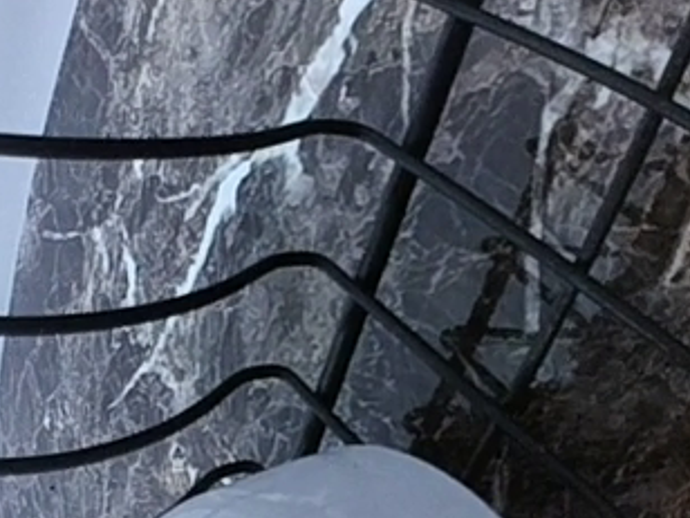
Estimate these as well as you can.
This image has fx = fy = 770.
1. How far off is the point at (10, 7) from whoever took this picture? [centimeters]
29.6
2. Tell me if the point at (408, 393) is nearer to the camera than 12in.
Yes.
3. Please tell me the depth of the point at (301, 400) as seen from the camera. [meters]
0.189
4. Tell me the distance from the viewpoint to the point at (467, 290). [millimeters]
147
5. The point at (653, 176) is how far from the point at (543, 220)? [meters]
0.023
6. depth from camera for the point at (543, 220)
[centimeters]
13.3
